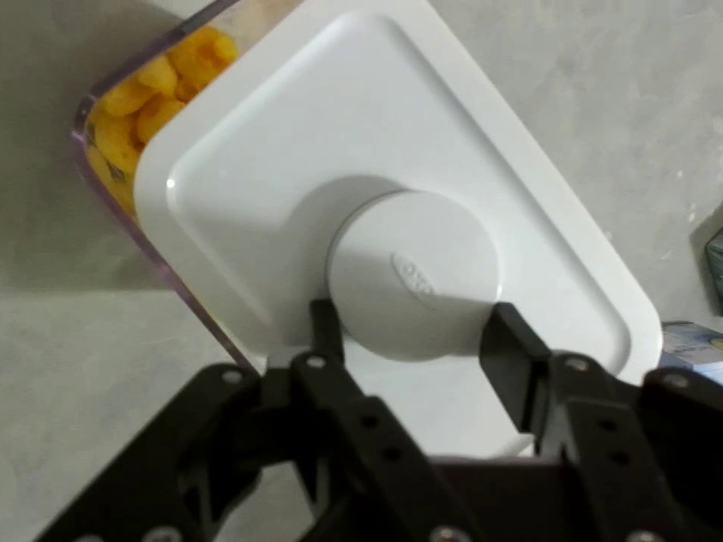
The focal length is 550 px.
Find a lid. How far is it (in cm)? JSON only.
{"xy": [347, 168], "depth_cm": 16.4}
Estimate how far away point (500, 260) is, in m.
0.173
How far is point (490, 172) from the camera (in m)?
0.168
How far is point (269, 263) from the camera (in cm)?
16.9
